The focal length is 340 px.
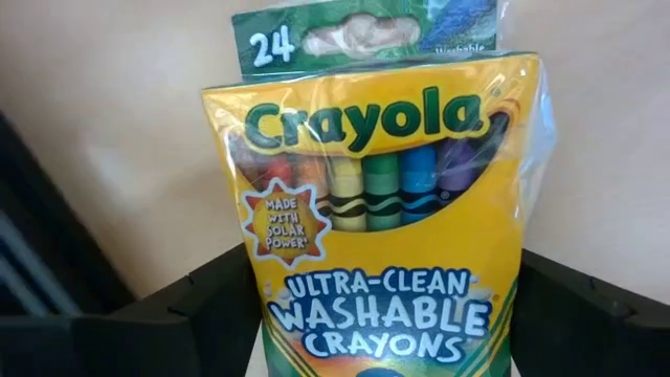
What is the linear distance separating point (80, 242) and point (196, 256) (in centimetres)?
4.6

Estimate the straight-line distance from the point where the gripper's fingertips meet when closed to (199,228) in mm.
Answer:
66

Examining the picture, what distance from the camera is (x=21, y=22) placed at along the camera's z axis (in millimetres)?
112

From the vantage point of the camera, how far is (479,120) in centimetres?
6.8

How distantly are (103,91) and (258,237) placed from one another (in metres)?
0.085

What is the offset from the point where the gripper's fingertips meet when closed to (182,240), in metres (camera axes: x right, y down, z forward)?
(-0.071, 0.000, 0.022)

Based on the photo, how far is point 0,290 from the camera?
0.415 ft

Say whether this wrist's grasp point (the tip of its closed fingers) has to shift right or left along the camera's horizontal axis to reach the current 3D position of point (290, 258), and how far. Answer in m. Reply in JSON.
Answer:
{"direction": "left", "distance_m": 0.021}

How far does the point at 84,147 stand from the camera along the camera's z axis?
12.5 cm

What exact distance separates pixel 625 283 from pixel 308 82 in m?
0.122

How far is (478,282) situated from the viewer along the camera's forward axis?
0.250 feet

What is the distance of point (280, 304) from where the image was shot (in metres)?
0.082

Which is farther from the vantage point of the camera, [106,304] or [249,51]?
[106,304]

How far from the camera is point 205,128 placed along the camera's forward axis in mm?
114

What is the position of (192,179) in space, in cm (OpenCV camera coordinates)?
(-5.3, -0.4, 12.2)

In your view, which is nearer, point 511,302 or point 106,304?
point 511,302

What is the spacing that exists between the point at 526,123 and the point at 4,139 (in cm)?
17.0

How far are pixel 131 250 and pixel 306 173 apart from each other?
104 mm

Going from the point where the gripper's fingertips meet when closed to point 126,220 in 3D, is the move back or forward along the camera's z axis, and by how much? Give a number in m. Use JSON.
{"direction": "forward", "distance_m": 0.023}

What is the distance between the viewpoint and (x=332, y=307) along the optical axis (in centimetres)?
8.0

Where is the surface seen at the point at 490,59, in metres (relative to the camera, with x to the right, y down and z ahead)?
(0.030, -0.026, 0.066)

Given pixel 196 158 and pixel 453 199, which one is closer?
pixel 453 199

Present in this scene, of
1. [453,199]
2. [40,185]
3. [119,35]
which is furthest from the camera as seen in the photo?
[40,185]

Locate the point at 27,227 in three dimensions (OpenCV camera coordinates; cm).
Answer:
(-11.2, 1.3, 12.1)

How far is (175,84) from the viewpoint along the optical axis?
11.0 cm

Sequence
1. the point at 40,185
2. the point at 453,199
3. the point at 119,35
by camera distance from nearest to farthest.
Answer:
the point at 453,199 < the point at 119,35 < the point at 40,185

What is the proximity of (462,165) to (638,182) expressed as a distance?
0.070 meters
